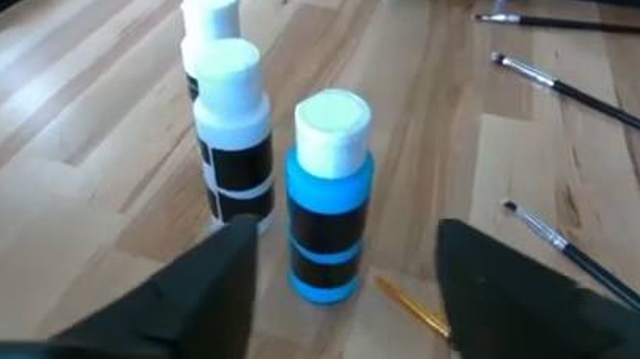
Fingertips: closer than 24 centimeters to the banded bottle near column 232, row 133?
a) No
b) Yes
b

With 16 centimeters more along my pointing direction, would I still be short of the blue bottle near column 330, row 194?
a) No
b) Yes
a

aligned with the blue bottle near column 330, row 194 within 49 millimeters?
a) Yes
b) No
a

